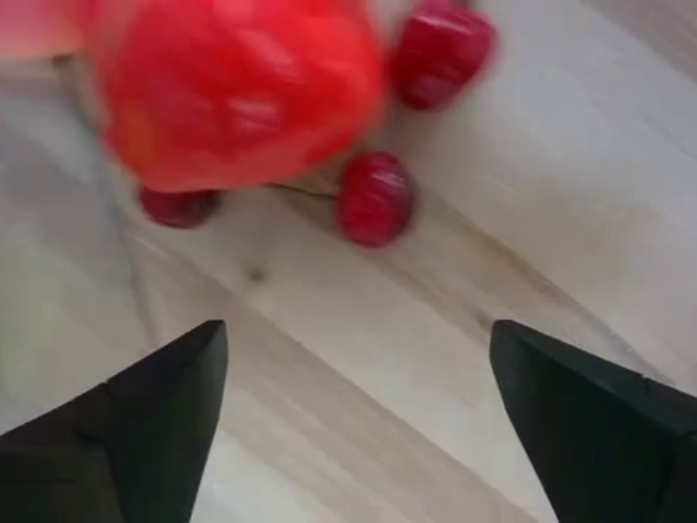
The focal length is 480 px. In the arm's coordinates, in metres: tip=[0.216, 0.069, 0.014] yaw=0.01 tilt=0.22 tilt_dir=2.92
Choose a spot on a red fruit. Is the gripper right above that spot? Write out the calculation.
Red fruit: pixel (234, 87)
Spot straight below the gripper: (385, 297)
Gap right in the image ≈ -0.020 m
Gap up in the image ≈ 0.054 m
Image right, in the arm's axes = (cos(yaw), sin(yaw)) = (cos(0.01), sin(0.01)) = (1.000, 0.010)
Image up, in the arm's axes = (-sin(yaw), cos(yaw)) = (-0.010, 1.000)
Move = gap right × image right + gap up × image up = -0.020 × (1.000, 0.010) + 0.054 × (-0.010, 1.000) = (-0.021, 0.054) m
Target = tip + move = (0.216, 0.069) + (-0.021, 0.054) = (0.195, 0.123) m
Distance to move = √((-0.021)² + 0.054²) = 0.058 m
Lined up (within 0.02 m)? 0.058 ≥ 0.02, so no
